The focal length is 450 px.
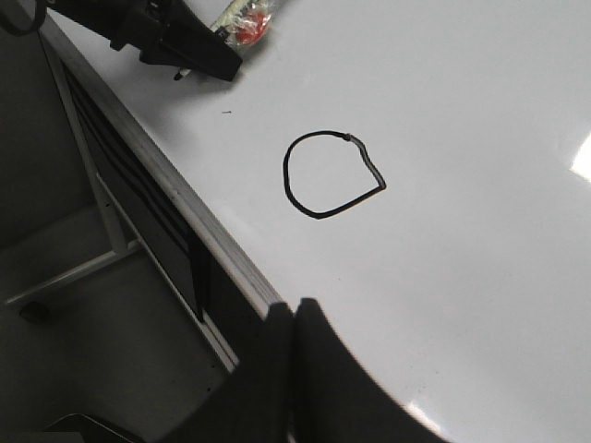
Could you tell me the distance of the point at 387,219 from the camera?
0.307 metres

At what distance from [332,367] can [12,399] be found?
125.2cm

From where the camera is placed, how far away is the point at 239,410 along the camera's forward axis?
0.227ft

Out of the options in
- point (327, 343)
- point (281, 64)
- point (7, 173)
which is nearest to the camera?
point (327, 343)

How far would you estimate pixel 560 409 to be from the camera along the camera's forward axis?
248 mm

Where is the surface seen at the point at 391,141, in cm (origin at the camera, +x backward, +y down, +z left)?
(-31.8, -4.9, -6.5)

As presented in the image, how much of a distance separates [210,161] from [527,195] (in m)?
0.235

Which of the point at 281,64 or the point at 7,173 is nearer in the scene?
the point at 281,64

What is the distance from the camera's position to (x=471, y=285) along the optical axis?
278 millimetres

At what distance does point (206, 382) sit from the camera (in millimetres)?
1057

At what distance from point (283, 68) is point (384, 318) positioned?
210 millimetres

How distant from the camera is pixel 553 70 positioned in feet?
0.950

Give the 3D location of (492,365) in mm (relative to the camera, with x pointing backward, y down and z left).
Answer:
(-265, 89, -112)

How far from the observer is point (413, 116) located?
0.315m

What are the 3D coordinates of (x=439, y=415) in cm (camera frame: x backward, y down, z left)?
(-27.1, 12.1, -8.3)

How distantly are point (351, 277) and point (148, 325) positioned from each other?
94.8cm

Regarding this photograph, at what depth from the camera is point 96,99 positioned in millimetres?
423

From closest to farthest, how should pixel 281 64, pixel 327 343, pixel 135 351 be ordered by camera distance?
pixel 327 343, pixel 281 64, pixel 135 351

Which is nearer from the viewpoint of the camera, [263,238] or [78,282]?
[263,238]

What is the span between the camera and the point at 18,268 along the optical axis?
47.19 inches

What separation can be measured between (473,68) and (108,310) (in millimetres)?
1100

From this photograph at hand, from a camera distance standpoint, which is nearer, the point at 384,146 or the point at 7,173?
the point at 384,146

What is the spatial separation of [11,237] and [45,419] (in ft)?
1.465
